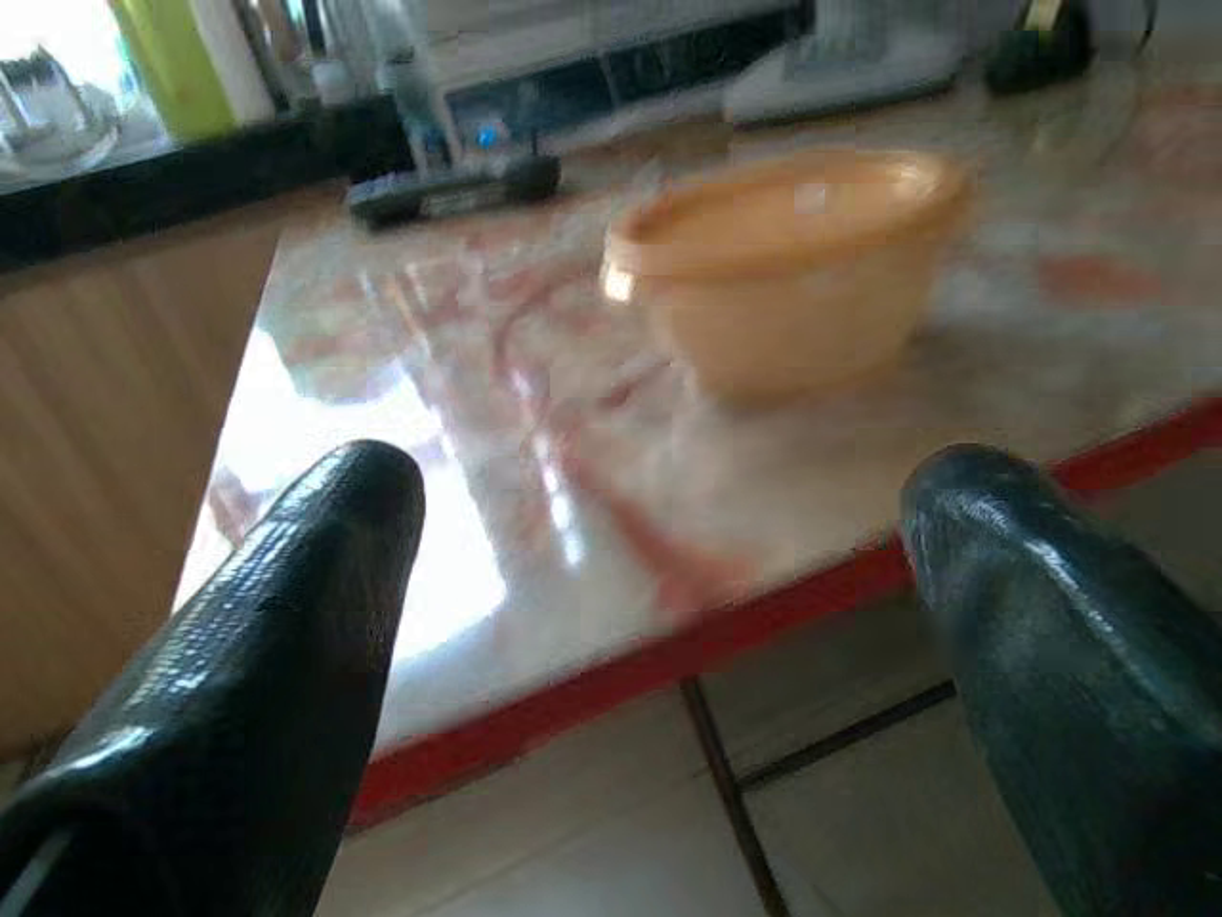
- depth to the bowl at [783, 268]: 23.7 cm
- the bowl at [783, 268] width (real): 10.6 cm
